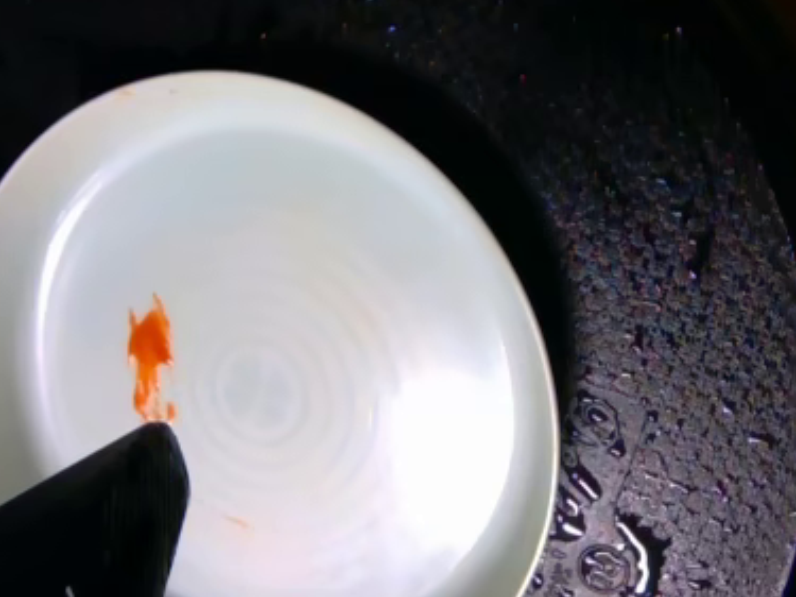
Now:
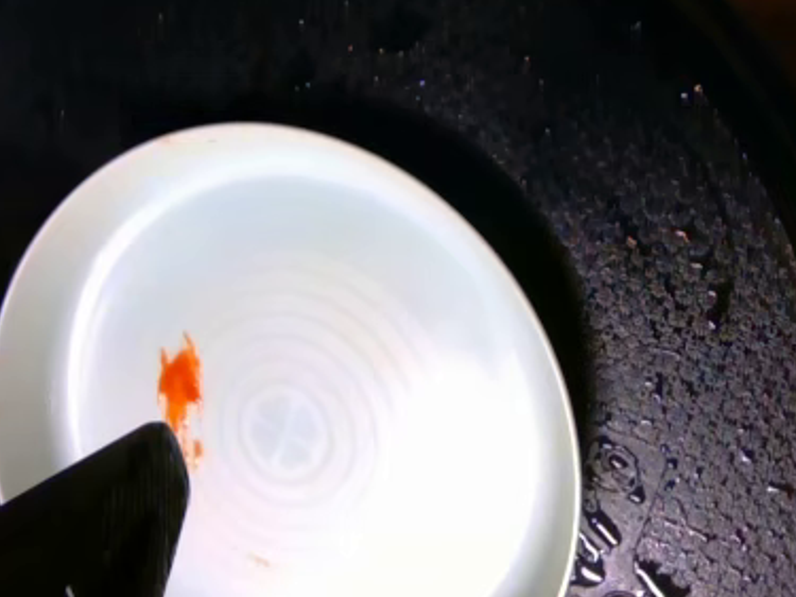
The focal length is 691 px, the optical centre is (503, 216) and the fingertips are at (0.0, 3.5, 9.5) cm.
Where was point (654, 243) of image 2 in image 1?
[634, 192]
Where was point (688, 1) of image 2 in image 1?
out of view
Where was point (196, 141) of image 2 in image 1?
[158, 91]
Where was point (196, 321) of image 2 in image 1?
[165, 283]
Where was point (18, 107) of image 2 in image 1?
out of view
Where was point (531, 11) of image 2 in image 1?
out of view
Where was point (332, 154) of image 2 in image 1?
[303, 105]
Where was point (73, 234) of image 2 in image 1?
[32, 191]
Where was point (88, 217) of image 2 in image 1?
[47, 173]
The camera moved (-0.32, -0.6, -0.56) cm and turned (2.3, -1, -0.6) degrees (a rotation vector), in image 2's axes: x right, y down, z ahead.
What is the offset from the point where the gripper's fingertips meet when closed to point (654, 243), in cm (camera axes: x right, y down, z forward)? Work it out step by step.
In image 1: (634, 192)
Lens distortion: small
Corrected for the turn = (634, 192) rotated by (-2.3, 1, 0.6) degrees = (647, 221)
Disparity in y = 221 - 243 = -22 px
Pixels from centre = 221 - 216 = 5 px
Depth = (focal length * move down - pixels from centre * move ahead) / disparity = (691 * (-0.6) - 5 * (-0.56)) / (-22) = (-414.6 - (-2.8)) / (-22) = -411.8 / (-22) = 18.7 cm
Right of the camera = (x - centre x) * depth / focal length = (654 - 503) * 18.7 / 691 = 4.1 cm
Down from the camera = (y - centre y) * depth / focal length = (243 - 216) * 18.7 / 691 = 0.7 cm
Offset = (right, down, depth) - fingertips = (4.1, 0.7, 18.7) - (0.0, 3.5, 9.5) = (4.1, -2.8, 9.2) cm
Would the fingertips close on that exact spot? no
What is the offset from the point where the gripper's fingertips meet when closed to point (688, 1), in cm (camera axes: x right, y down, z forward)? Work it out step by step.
In image 1: out of view, so can't triangulate
Depth by eye ≈ 16.4 cm
Right of the camera = (x - centre x) * depth / focal length = (688 - 503) * 16.4 / 691 = 4.4 cm
Down from the camera = (y - centre y) * depth / focal length = (1 - 216) * 16.4 / 691 = -5.1 cm
Offset = (right, down, depth) - fingertips = (4.4, -5.1, 16.4) - (0.0, 3.5, 9.5) = (4.4, -8.6, 6.9) cm
Would the fingertips close on that exact spot? no
